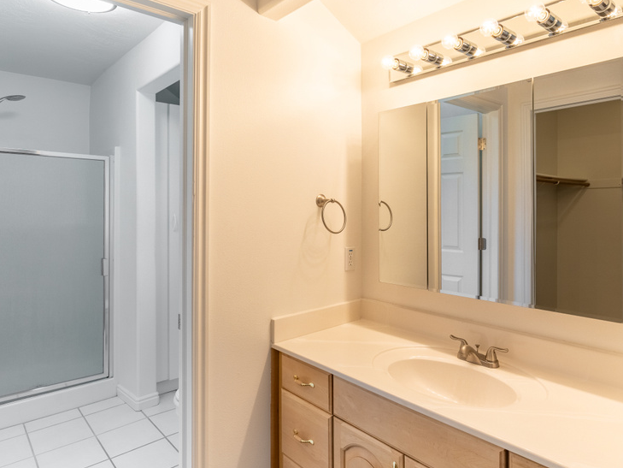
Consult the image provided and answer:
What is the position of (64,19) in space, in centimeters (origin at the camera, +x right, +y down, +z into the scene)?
(-136, -118, 219)

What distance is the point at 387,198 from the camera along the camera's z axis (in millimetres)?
1749

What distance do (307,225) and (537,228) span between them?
33.5 inches

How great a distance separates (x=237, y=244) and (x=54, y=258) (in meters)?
2.00

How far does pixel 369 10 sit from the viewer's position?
5.44 ft

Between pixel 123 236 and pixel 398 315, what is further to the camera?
pixel 123 236

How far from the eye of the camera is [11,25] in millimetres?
2268

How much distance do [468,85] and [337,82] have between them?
573 millimetres

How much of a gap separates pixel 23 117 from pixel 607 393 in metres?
3.87

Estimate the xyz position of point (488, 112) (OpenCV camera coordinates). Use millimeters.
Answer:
(617, -424, 1365)

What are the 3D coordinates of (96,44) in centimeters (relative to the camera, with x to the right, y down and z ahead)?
(-137, -121, 254)

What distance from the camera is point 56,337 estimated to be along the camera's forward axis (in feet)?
9.33

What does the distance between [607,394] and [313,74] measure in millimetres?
1497

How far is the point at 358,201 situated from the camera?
1.90 m

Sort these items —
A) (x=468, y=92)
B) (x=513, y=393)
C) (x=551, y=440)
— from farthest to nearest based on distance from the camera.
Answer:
(x=468, y=92) > (x=513, y=393) > (x=551, y=440)

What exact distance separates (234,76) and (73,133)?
2542mm

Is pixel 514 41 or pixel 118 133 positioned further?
pixel 118 133

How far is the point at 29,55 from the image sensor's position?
2698 millimetres

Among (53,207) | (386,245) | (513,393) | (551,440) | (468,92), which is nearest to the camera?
(551,440)

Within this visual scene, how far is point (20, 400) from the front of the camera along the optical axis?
2.64 meters

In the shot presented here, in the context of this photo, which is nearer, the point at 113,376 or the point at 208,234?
the point at 208,234

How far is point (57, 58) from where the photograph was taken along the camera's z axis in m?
2.76

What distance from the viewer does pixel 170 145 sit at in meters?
2.91
